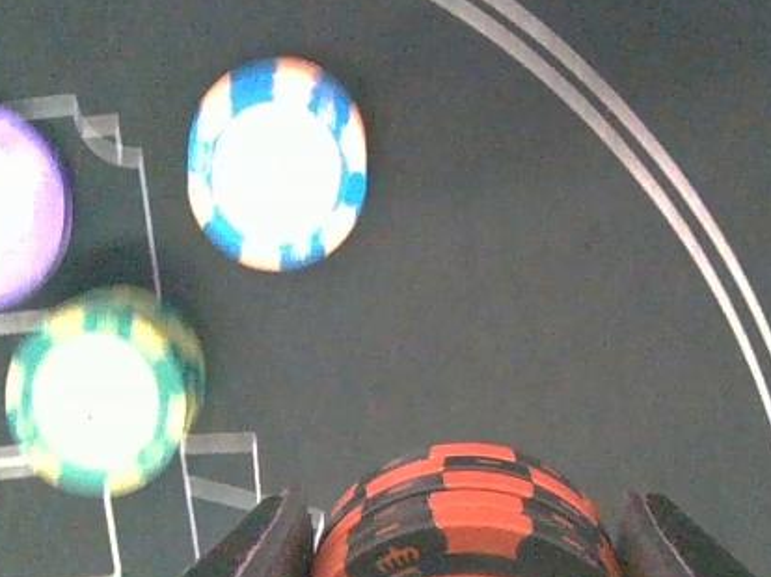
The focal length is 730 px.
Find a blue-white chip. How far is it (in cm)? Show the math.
Pixel: (278, 146)
Edges: (277, 58), (277, 270)
Size in pixels = 270 − 58 = 212 px
Actual size ≈ 4.9 cm
Depth = focal length × actual size / size in pixels = 730 × 4.9 / 212 = 16.9 cm
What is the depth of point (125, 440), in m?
0.160
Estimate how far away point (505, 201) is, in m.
0.173
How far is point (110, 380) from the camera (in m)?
0.158
